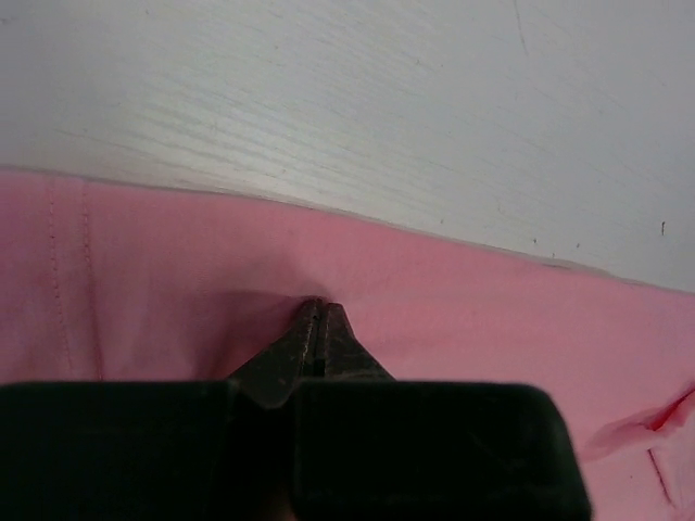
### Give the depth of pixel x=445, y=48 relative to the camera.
0.149 meters

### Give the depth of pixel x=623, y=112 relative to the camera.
0.208 meters

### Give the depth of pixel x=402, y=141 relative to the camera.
0.151 meters

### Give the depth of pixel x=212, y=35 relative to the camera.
0.113 meters

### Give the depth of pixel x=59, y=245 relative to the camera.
0.106 meters

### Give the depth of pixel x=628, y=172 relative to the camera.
0.224 meters

